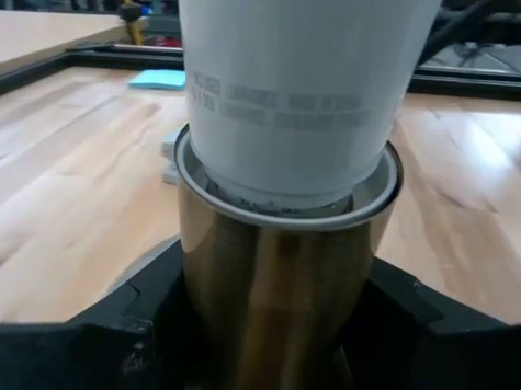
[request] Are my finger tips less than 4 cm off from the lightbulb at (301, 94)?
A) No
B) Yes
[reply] A) No
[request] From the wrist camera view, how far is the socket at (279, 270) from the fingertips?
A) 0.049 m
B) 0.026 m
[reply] A) 0.049 m
